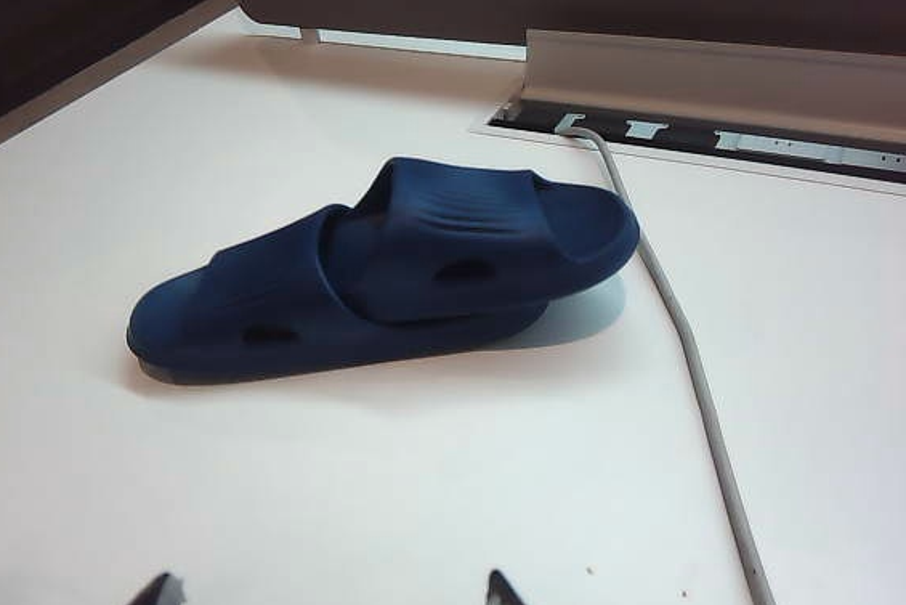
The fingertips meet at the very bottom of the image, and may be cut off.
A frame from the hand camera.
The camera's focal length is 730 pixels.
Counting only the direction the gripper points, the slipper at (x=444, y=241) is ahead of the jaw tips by 30.8 centimeters.
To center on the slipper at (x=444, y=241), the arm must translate right.
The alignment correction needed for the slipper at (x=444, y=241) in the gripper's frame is 2.7 centimeters to the right and 10.3 centimeters down.
